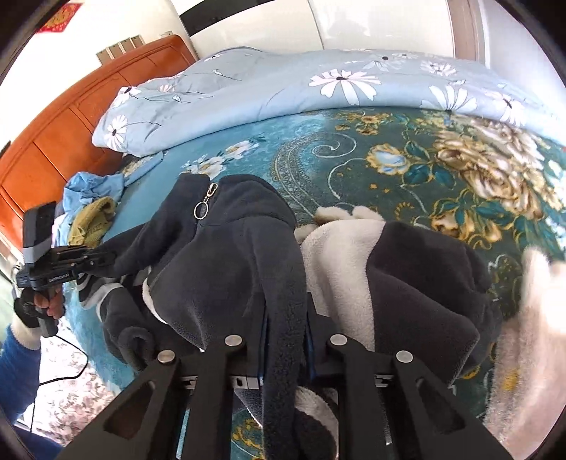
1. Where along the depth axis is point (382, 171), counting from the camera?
Estimated at 27.9 centimeters.
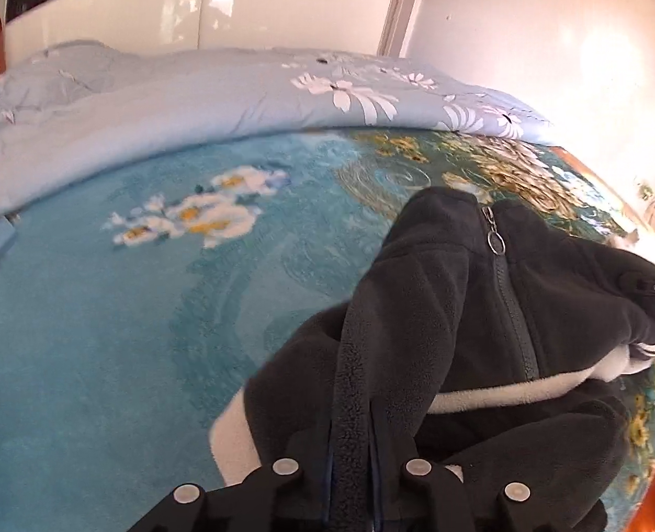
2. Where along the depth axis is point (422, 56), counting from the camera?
Estimated at 277.2 centimeters.
